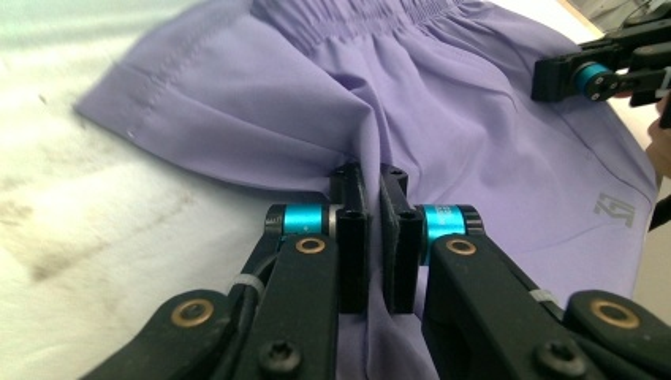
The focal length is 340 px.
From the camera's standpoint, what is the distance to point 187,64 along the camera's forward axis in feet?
0.329

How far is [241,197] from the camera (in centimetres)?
9.8

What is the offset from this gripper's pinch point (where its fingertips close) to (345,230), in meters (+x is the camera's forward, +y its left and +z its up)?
(-0.034, 0.008, -0.003)

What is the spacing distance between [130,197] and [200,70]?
41 mm

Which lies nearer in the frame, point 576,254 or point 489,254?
point 489,254

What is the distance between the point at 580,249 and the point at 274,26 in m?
0.172

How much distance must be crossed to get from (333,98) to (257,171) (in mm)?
30

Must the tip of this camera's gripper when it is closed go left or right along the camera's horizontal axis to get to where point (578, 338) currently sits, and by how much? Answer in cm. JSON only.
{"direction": "right", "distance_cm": 2.7}

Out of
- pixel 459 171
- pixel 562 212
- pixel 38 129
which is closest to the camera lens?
pixel 38 129

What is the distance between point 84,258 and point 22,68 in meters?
0.065

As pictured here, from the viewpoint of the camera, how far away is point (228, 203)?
4.16 inches

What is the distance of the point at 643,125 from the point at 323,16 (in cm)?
32.2

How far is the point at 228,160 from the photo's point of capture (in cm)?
9.7

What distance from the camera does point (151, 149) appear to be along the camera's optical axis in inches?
3.80

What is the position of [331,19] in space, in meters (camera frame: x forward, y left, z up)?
(0.137, 0.001, 0.068)

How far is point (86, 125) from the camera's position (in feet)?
0.332

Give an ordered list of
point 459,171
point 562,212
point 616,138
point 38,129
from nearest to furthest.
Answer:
point 38,129, point 459,171, point 562,212, point 616,138

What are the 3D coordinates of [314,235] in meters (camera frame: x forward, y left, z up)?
(0.075, 0.004, -0.010)

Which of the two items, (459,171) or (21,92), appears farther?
(459,171)

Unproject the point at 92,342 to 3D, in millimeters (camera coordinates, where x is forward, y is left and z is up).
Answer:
(77, 55, -35)

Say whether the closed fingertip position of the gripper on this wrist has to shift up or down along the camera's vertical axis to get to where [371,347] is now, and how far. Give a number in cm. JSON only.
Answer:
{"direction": "down", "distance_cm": 3.3}

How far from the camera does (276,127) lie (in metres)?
0.099

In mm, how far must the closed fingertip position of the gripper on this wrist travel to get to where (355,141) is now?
24

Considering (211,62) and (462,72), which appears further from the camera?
(462,72)

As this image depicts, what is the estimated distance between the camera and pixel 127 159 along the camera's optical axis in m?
0.101

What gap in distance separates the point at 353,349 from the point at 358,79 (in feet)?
0.259

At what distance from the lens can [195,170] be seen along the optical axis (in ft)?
0.317
